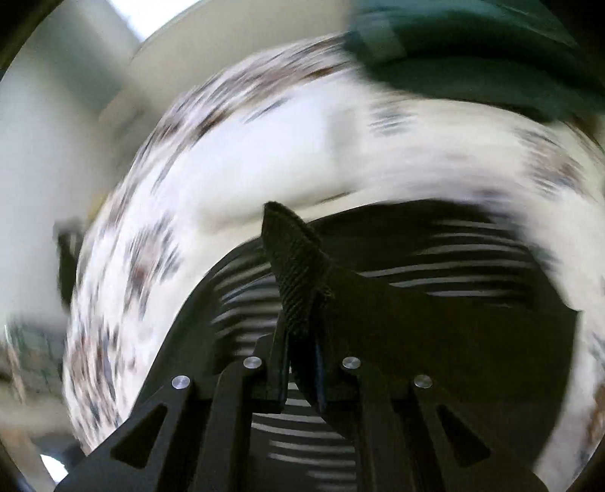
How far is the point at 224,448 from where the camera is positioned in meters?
0.042

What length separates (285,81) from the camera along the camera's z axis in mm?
408

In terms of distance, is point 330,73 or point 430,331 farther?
point 330,73

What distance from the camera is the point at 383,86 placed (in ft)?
1.008

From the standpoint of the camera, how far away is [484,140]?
207mm

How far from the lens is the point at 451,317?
0.486ft

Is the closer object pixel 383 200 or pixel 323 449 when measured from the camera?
pixel 323 449

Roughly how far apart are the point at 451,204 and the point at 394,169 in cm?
7.4

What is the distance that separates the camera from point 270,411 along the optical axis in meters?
0.066

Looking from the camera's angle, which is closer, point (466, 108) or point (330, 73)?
point (466, 108)

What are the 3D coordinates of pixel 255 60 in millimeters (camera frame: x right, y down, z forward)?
(-160, -685, 590)

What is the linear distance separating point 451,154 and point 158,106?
1.821m

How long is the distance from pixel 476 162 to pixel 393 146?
10.7 centimetres

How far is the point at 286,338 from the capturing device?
0.091m

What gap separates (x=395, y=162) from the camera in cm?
23.3

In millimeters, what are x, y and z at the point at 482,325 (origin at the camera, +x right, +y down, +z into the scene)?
(144, 55, 138)

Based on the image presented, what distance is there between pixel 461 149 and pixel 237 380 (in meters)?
0.314
